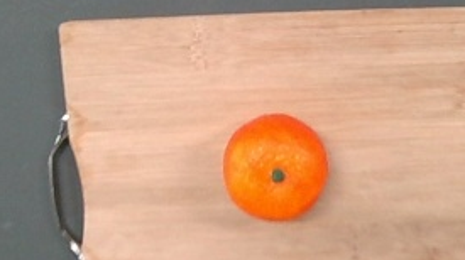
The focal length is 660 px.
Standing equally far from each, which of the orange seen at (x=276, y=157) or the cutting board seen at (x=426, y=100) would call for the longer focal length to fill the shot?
The orange.

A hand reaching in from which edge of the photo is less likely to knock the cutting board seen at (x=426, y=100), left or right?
Left.

